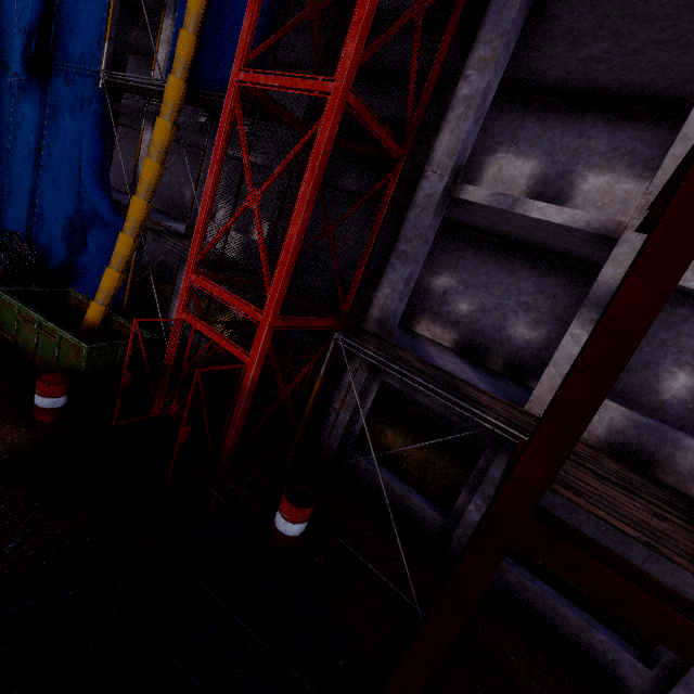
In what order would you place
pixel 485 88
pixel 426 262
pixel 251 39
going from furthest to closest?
pixel 426 262 → pixel 485 88 → pixel 251 39

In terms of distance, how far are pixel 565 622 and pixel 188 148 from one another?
23614 millimetres

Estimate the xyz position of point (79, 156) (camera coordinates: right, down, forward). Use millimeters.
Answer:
(-9611, -6843, 12477)

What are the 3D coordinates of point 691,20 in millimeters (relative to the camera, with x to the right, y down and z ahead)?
(6193, -5881, 6242)

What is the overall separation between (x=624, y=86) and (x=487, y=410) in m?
8.95

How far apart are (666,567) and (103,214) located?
18.8 metres

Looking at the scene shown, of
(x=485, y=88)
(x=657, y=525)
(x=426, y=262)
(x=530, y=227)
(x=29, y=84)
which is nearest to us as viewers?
(x=657, y=525)

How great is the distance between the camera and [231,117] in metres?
6.79

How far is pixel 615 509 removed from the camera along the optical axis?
158 inches

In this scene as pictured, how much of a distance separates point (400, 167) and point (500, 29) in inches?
118

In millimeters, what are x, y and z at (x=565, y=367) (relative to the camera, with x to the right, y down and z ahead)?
(4073, 374, 6469)

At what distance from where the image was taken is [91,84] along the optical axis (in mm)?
11789

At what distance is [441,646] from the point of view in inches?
154

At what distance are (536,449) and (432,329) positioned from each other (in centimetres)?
889

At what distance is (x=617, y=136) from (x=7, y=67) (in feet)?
80.8

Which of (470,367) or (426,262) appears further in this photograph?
(426,262)

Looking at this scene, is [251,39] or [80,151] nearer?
[251,39]

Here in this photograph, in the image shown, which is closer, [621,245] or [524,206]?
[621,245]

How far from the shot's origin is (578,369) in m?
3.12

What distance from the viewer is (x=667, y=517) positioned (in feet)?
14.2

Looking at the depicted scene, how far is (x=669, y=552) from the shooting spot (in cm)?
355

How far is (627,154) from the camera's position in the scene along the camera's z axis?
29.7 feet

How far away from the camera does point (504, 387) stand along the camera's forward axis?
9047 millimetres
